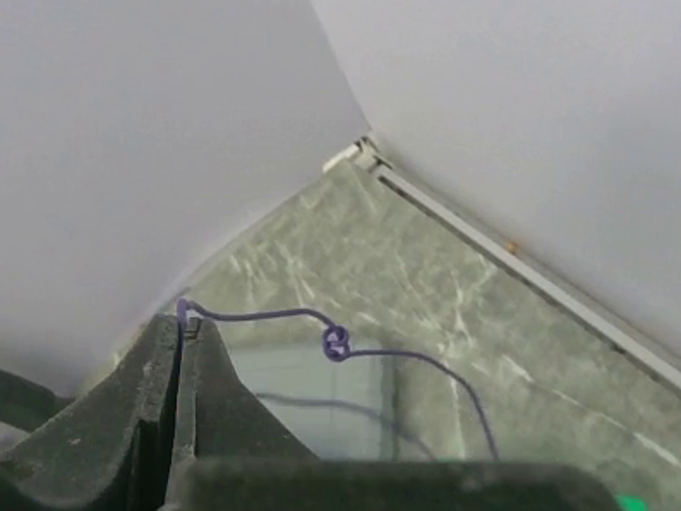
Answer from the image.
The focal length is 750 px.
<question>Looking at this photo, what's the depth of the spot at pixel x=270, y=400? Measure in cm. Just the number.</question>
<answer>63.7</answer>
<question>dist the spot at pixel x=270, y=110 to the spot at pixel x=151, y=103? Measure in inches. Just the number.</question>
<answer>5.2</answer>
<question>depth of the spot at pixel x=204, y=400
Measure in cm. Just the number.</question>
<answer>9.5</answer>
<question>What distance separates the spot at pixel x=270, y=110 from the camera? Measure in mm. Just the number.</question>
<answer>728</answer>
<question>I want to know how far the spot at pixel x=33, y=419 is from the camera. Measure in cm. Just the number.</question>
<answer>68.2</answer>
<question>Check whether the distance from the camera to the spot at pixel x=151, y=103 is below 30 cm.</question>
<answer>no</answer>
